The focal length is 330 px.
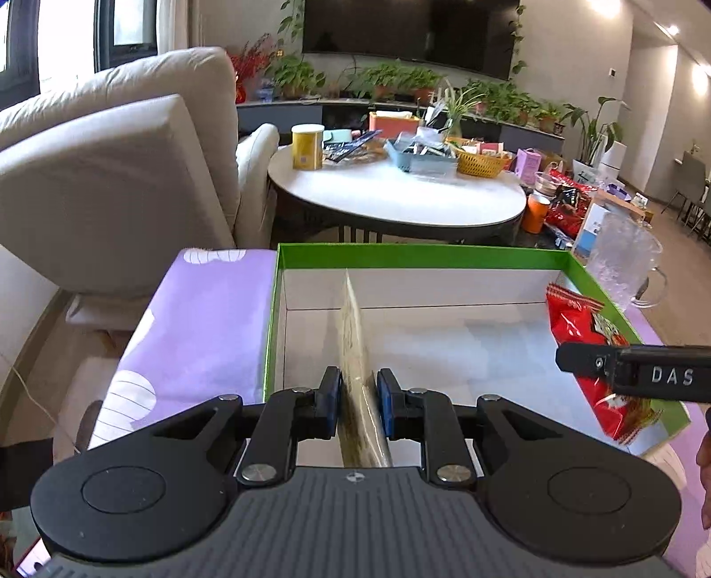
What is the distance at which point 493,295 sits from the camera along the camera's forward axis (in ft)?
0.98

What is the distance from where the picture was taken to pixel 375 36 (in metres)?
1.80

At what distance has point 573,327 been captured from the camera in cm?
16.7

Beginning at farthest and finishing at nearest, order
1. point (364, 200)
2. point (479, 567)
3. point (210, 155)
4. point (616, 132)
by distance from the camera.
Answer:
point (616, 132), point (364, 200), point (210, 155), point (479, 567)

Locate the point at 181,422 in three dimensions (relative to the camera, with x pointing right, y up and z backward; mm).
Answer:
(-47, -34, -78)

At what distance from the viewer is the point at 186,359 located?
0.774 feet

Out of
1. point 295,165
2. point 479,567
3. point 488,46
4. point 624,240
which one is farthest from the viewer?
point 488,46

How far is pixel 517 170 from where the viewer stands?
7.104 ft

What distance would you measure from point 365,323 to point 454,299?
0.09m

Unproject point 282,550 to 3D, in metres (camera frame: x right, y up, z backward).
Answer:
(-0.011, -0.039, -0.040)

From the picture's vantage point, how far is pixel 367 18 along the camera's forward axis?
1.70m

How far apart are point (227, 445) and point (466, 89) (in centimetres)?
273.1

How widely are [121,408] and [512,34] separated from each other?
2.99 metres

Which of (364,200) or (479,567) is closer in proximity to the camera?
(479,567)

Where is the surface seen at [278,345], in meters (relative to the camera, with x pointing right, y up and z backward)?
(-0.049, -0.030, -0.210)

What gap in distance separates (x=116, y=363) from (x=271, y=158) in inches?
30.45

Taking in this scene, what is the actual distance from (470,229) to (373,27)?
80.75 inches

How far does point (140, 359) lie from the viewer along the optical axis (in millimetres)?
229

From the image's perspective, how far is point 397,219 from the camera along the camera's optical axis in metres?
0.64

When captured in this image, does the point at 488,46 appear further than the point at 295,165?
Yes

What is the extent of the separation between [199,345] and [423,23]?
2558mm

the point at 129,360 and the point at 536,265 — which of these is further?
the point at 536,265

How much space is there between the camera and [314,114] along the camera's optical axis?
1.98m
